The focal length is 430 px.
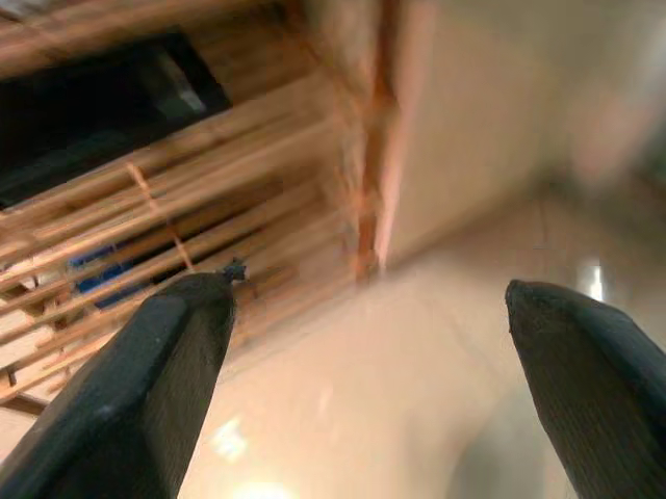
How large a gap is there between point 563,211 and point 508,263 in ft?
0.61

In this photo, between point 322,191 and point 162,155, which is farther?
point 322,191

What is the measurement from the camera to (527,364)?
0.09 meters

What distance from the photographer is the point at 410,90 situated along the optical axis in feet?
1.50

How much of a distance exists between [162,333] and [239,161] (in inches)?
15.26

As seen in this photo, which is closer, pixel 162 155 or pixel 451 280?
pixel 162 155

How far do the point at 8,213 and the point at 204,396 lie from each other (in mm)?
411

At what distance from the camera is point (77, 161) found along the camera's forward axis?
386 millimetres

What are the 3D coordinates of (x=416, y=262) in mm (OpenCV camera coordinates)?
(156, 29, 853)

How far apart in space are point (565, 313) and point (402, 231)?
2.214 ft

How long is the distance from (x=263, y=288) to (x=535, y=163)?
0.61 meters

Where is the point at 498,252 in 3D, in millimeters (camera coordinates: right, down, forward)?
(322, 8, 856)

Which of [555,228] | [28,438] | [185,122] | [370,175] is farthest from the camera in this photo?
[555,228]

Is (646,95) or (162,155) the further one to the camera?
(646,95)

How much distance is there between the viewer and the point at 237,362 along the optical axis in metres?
0.77

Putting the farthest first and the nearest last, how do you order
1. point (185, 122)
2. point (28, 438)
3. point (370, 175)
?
point (370, 175) > point (185, 122) > point (28, 438)

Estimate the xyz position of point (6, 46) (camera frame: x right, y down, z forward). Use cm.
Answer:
(-18.7, -11.3, 23.7)

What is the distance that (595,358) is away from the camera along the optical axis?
6.9cm

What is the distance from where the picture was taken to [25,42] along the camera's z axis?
9.49 inches

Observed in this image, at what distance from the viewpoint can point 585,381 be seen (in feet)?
0.23

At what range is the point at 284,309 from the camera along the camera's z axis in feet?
2.68

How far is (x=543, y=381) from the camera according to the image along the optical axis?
0.09 m

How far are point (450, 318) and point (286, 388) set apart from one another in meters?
0.33
